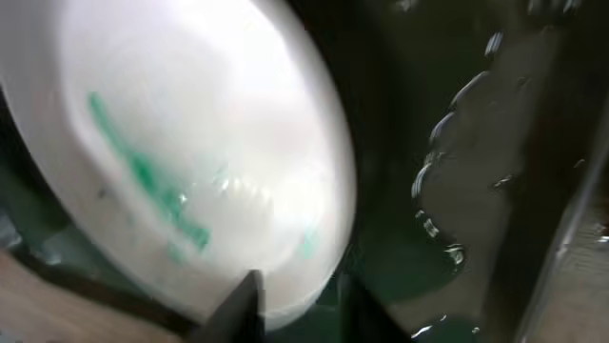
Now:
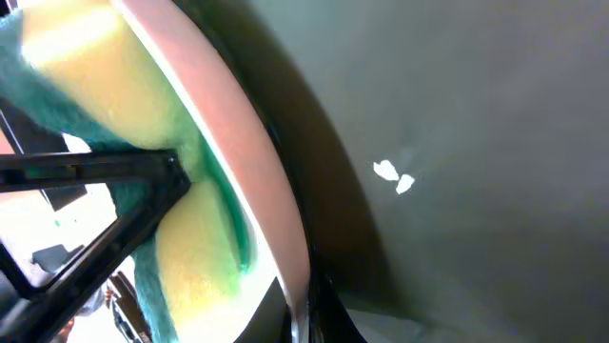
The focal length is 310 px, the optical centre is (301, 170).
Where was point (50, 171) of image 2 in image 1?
moved
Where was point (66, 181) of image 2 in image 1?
moved
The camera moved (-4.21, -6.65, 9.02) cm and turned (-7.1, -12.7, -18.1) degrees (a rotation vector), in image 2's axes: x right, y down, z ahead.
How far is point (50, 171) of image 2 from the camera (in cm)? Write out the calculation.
Same point in image 1: it moved, so can't triangulate
Depth by eye: about 8.2 cm
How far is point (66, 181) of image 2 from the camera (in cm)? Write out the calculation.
Same point in image 1: it moved, so can't triangulate
Depth by eye: about 8.4 cm
